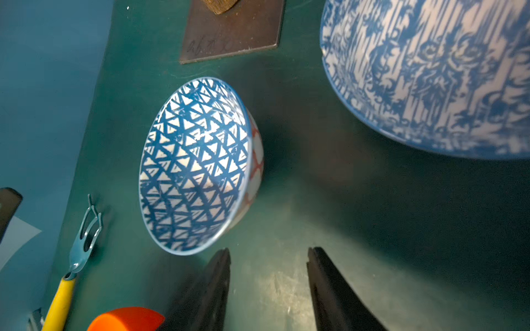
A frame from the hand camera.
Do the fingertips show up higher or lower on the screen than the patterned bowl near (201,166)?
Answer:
Lower.
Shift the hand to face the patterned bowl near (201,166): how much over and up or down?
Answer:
Left by 63 mm; up by 7 mm.
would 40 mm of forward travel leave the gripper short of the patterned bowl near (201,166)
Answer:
Yes.
